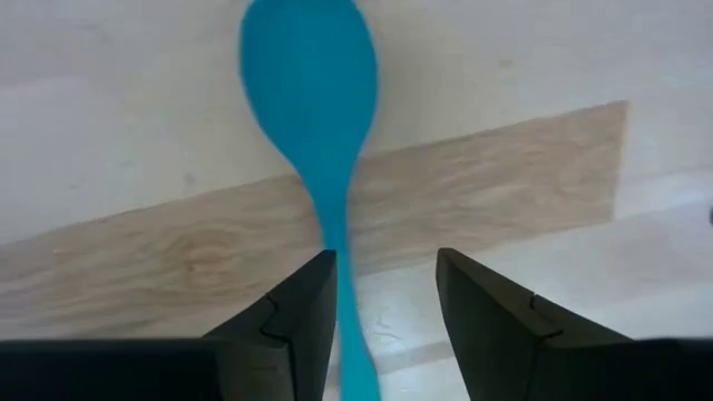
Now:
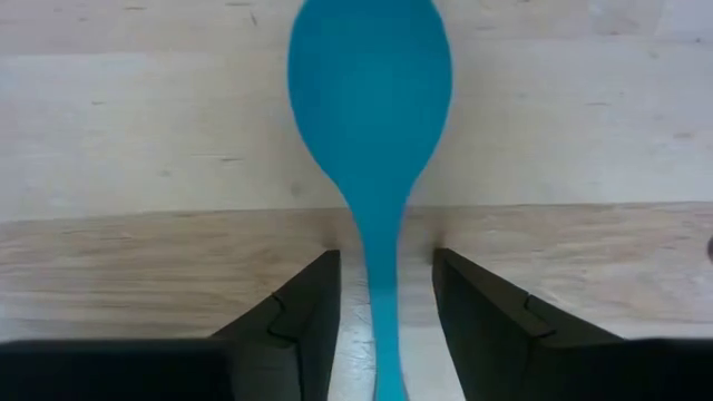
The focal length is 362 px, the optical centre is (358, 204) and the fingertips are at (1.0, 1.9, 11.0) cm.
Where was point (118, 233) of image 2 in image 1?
[47, 250]
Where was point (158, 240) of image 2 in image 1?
[86, 249]
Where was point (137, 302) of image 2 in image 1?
[84, 310]
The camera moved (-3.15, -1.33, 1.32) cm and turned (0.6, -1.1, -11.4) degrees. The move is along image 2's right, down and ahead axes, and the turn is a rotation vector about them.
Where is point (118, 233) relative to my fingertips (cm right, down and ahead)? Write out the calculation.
Same point in image 1: (47, 250)
Lens distortion: small
Without the rotation = (47, 250) rotated by (-0.6, 1.1, 11.4) degrees = (55, 192)
Parallax in x = 55 - 118 = -63 px
Pixels from centre = 55 - 358 = -303 px
Depth = (focal length * move right - pixels from centre * move ahead) / parallax = (362 * (-3.15) - (-303) * 1.32) / (-63) = (-1140.3 - (-399.96)) / (-63) = -740.34 / (-63) = 11.8 cm
Right of the camera ≈ -8.0 cm
Down from the camera ≈ 1.0 cm
Offset = (right, down, depth) - fingertips = (-8.0, 1.0, 11.8) - (1.0, 1.9, 11.0) = (-9.0, -0.9, 0.8) cm
If I closed now, would that point be between the fingertips? no
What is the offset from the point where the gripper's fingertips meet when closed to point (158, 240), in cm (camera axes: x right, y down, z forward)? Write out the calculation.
Same point in image 1: (86, 249)
Lens distortion: small
Without the rotation = (86, 249) rotated by (-0.6, 1.1, 11.4) degrees = (93, 199)
Parallax in x = 93 - 158 = -65 px
Pixels from centre = 93 - 358 = -265 px
Depth = (focal length * move right - pixels from centre * move ahead) / parallax = (362 * (-3.15) - (-265) * 1.32) / (-65) = (-1140.3 - (-349.8)) / (-65) = -790.5 / (-65) = 12.2 cm
Right of the camera = (x - centre x) * depth / focal length = (158 - 358) * 12.2 / 362 = -6.7 cm
Down from the camera = (y - centre y) * depth / focal length = (240 - 204) * 12.2 / 362 = 1.2 cm
Offset = (right, down, depth) - fingertips = (-6.7, 1.2, 12.2) - (1.0, 1.9, 11.0) = (-7.7, -0.7, 1.2) cm
If I closed now, would that point be between the fingertips? no
